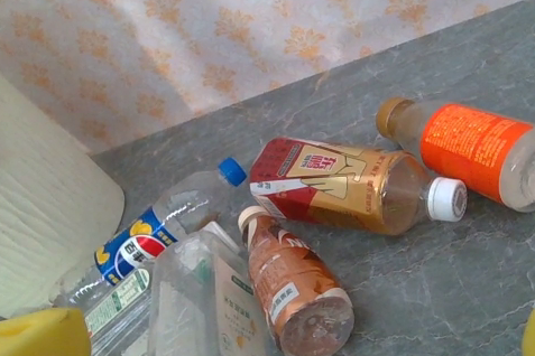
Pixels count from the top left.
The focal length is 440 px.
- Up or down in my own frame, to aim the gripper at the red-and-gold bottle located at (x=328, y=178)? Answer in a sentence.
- For pointing at the red-and-gold bottle located at (x=328, y=178), the required vertical shift in the tool frame is down.
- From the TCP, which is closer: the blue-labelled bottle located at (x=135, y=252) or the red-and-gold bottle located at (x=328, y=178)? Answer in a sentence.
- The red-and-gold bottle is nearer.
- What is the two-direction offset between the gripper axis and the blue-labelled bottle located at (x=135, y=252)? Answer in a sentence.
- The gripper should go 167 mm to the left and 196 mm down.
